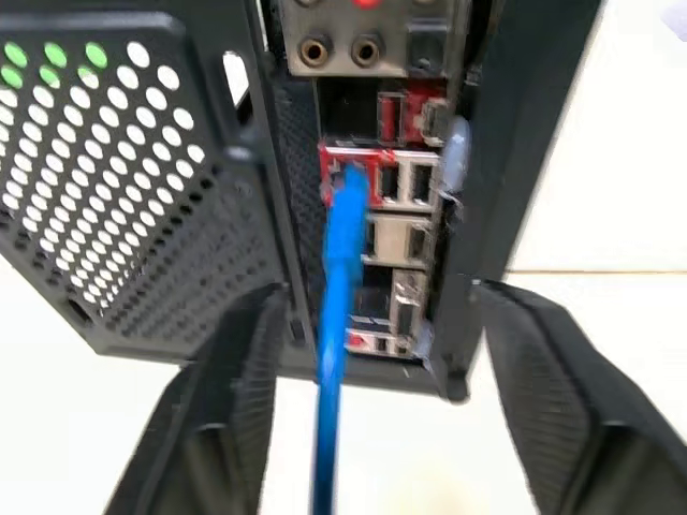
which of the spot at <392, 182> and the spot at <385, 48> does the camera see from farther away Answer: the spot at <392, 182>
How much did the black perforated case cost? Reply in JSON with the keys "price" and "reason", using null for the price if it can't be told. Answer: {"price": null, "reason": "The photo doesn't show what the case cost."}
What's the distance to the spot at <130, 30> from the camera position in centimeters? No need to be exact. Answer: around 10 centimeters
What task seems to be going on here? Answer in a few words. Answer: Plugging in or unplugging a cable
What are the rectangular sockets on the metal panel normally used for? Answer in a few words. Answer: Connecting cables to a device
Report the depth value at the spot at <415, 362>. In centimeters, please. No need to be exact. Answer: around 19 centimeters
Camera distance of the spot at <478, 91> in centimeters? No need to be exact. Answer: around 10 centimeters
